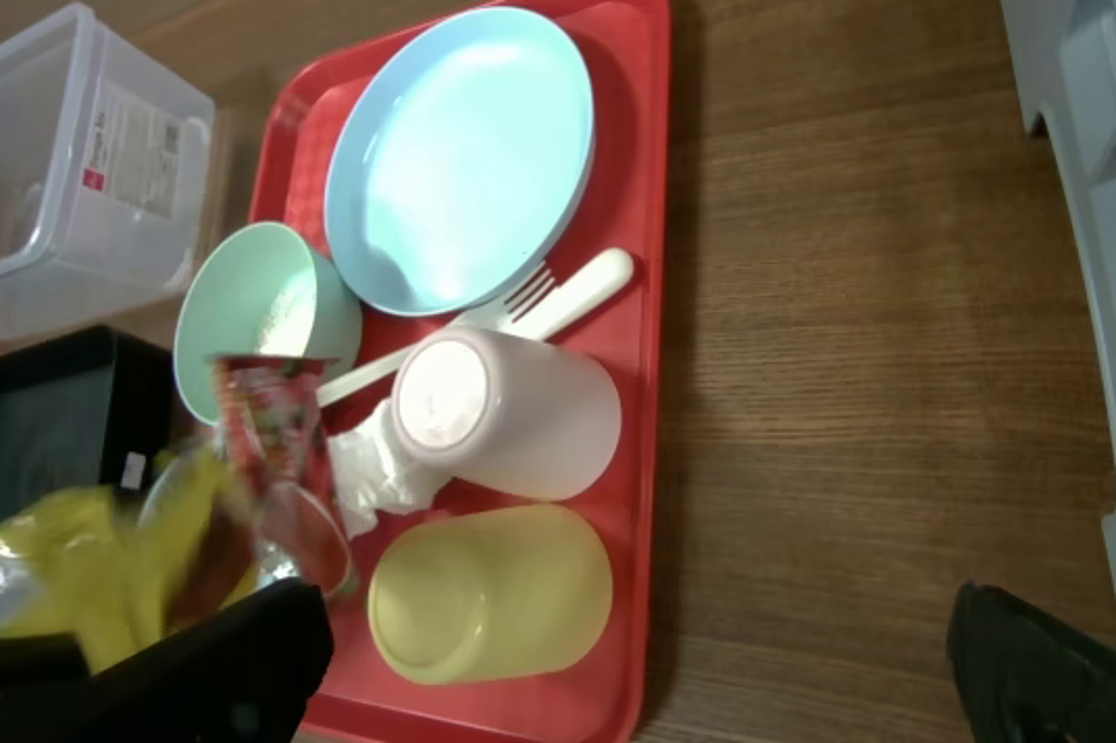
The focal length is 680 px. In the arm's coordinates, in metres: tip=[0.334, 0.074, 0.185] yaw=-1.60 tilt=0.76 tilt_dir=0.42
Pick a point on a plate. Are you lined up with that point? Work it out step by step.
Plate: pixel (459, 177)
Where the gripper would land, going straight down: (828, 564)
Offset right in the image ≈ -0.197 m
Offset up in the image ≈ 0.212 m
Image right, in the arm's axes = (cos(yaw), sin(yaw)) = (cos(-1.60), sin(-1.60)) = (-0.029, -1.000)
Image up, in the arm's axes = (-sin(yaw), cos(yaw)) = (1.000, -0.029)
Move = offset right * image right + offset up * image up = -0.197 * (-0.029, -1.000) + 0.212 * (1.000, -0.029) = (0.218, 0.191) m
Target = tip + move = (0.334, 0.074) + (0.218, 0.191) = (0.552, 0.265) m
Distance to move = sqrt(0.218^2 + 0.191^2) = 0.290 m
Lined up (within 0.02 m)? 0.290 >= 0.02, so no
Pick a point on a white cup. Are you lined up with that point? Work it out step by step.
White cup: pixel (504, 402)
Where the gripper would land, going straight down: (828, 564)
Offset right in the image ≈ -0.102 m
Offset up in the image ≈ 0.058 m
Image right, in the arm's axes = (cos(yaw), sin(yaw)) = (cos(-1.60), sin(-1.60)) = (-0.029, -1.000)
Image up, in the arm's axes = (-sin(yaw), cos(yaw)) = (1.000, -0.029)
Move = offset right * image right + offset up * image up = -0.102 * (-0.029, -1.000) + 0.058 * (1.000, -0.029) = (0.061, 0.100) m
Target = tip + move = (0.334, 0.074) + (0.061, 0.100) = (0.395, 0.174) m
Distance to move = sqrt(0.061^2 + 0.100^2) = 0.117 m
Lined up (within 0.02 m)? 0.117 >= 0.02, so no
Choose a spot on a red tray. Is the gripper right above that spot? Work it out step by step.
Red tray: pixel (573, 704)
Where the gripper would land, going straight down: (828, 564)
Offset right in the image ≈ -0.114 m
Offset up in the image ≈ -0.062 m
Image right, in the arm's axes = (cos(yaw), sin(yaw)) = (cos(-1.60), sin(-1.60)) = (-0.029, -1.000)
Image up, in the arm's axes = (-sin(yaw), cos(yaw)) = (1.000, -0.029)
Move = offset right * image right + offset up * image up = -0.114 * (-0.029, -1.000) + (-0.062) * (1.000, -0.029) = (-0.059, 0.116) m
Target = tip + move = (0.334, 0.074) + (-0.059, 0.116) = (0.275, 0.190) m
Distance to move = sqrt((-0.059)^2 + 0.116^2) = 0.130 m
Lined up (within 0.02 m)? 0.130 >= 0.02, so no
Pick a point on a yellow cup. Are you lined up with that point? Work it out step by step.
Yellow cup: pixel (490, 594)
Where the gripper would land, going straight down: (828, 564)
Offset right in the image ≈ -0.106 m
Offset up in the image ≈ -0.010 m
Image right, in the arm's axes = (cos(yaw), sin(yaw)) = (cos(-1.60), sin(-1.60)) = (-0.029, -1.000)
Image up, in the arm's axes = (-sin(yaw), cos(yaw)) = (1.000, -0.029)
Move = offset right * image right + offset up * image up = -0.106 * (-0.029, -1.000) + (-0.010) * (1.000, -0.029) = (-0.007, 0.106) m
Target = tip + move = (0.334, 0.074) + (-0.007, 0.106) = (0.327, 0.180) m
Distance to move = sqrt((-0.007)^2 + 0.106^2) = 0.106 m
Lined up (within 0.02 m)? 0.106 >= 0.02, so no
